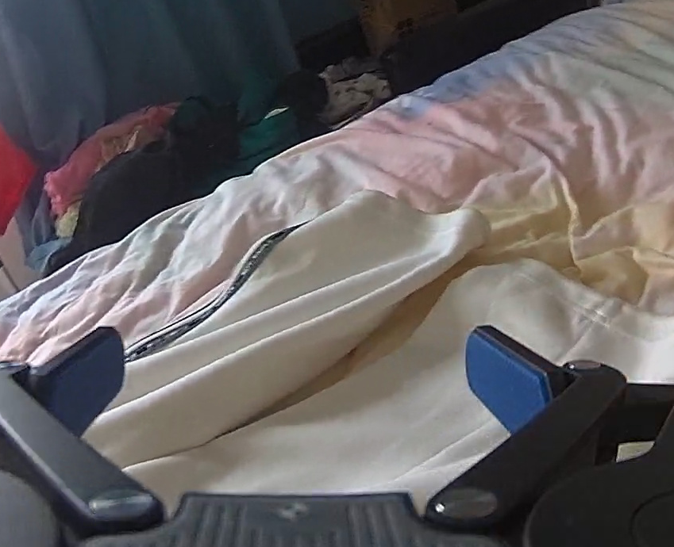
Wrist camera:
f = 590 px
**Is the separation between the spot at (337, 181) and the camera under 1200 mm?
(A) No
(B) Yes**
B

**Compute the depth of the spot at (309, 471) in camera coordinates.
(A) 239 mm
(B) 109 mm
(C) 161 mm
(D) 355 mm**
D

**Distance from the spot at (395, 258) to the spot at (337, 181)?
(A) 227 mm
(B) 484 mm**
A

